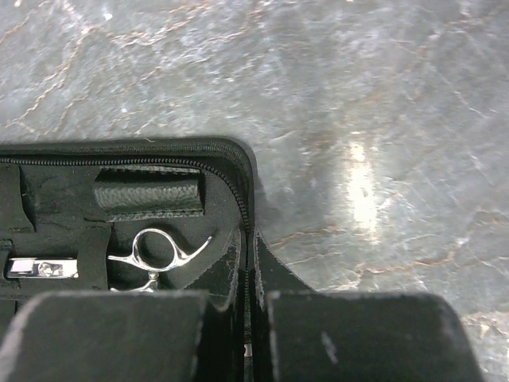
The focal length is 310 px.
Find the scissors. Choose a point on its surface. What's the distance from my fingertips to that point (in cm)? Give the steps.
Where the fingertips would meet: at (249, 235), depth ≈ 14.9 cm
Scissors: at (180, 259), depth ≈ 15.9 cm
Forward = object depth - fingertip depth = 15.9 - 14.9 = 1.0 cm
Right of the fingertips ≈ -3.5 cm
Down from the fingertips ≈ 1.4 cm
Distance = √(forward² + right² + down²) = √(1.0² + (-3.5)² + 1.4²) = 3.9 cm
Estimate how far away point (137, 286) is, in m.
0.170
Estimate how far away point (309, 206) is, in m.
0.150
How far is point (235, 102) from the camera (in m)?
0.145
